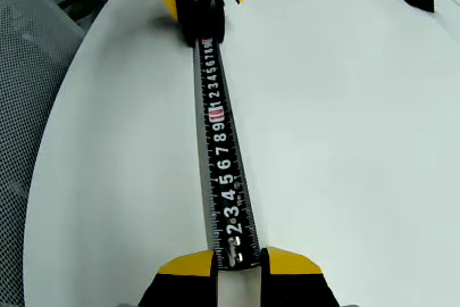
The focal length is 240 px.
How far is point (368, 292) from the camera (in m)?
0.11
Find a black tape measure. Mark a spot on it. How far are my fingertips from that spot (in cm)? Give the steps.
Where the fingertips would meet: pixel (247, 239), depth ≈ 12.5 cm
Black tape measure: pixel (235, 245), depth ≈ 11.7 cm
Ahead = object depth - fingertip depth = 11.7 - 12.5 = -0.8 cm
Right of the fingertips ≈ -0.6 cm
Down from the fingertips ≈ -0.1 cm
Total distance = √(ahead² + right² + down²) = √((-0.8)² + (-0.6)² + (-0.1)²) = 1.0 cm
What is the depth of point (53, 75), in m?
0.24
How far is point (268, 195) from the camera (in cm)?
14.9
